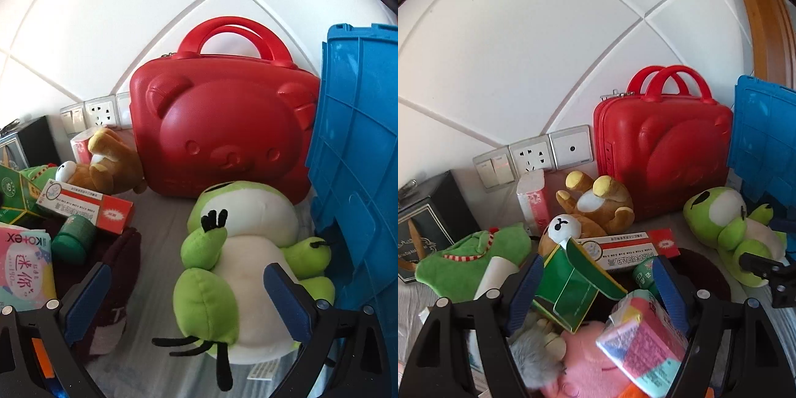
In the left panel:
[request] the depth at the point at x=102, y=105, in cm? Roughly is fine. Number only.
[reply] 34
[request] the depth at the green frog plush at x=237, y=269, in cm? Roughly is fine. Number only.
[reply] 13
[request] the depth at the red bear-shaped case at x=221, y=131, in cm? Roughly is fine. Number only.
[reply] 22
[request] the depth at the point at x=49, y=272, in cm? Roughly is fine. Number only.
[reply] 13
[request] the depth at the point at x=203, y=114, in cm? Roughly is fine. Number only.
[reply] 21
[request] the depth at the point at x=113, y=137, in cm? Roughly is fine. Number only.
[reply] 24
